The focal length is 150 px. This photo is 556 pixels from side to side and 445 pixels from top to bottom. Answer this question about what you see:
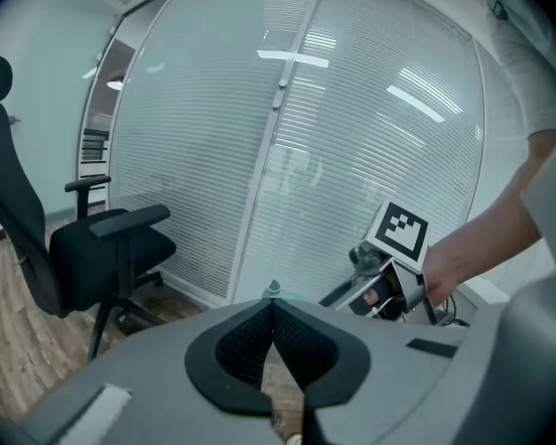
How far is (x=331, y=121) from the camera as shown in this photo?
53.0 centimetres

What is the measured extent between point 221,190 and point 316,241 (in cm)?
48.5

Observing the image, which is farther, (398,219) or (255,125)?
(255,125)

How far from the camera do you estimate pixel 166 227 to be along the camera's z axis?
0.733 meters

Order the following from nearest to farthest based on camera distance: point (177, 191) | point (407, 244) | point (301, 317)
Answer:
1. point (301, 317)
2. point (407, 244)
3. point (177, 191)

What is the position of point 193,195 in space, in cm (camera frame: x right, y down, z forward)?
(-40.7, -13.2, 67.0)

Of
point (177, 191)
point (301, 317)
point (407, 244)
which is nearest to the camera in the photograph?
point (301, 317)

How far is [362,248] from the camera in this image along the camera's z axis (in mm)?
192

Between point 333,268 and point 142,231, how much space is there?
2.979 feet

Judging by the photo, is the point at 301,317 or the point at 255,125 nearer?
the point at 301,317

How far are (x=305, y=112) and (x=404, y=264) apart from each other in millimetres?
629

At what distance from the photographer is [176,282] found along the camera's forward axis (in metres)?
0.827

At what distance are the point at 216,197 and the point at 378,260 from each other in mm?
666

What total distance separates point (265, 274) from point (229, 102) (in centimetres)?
82.4

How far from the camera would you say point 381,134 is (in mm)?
517

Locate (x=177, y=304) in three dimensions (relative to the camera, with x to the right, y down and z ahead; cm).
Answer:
(-59.5, 49.3, 73.1)

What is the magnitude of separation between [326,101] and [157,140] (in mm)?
832

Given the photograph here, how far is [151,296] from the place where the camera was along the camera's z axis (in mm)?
690

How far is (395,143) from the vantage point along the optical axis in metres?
0.516

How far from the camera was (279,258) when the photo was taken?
0.705m

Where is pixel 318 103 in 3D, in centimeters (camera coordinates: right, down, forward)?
(16.9, -47.9, 51.4)

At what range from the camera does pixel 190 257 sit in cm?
76.8

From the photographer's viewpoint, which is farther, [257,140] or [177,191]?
[177,191]
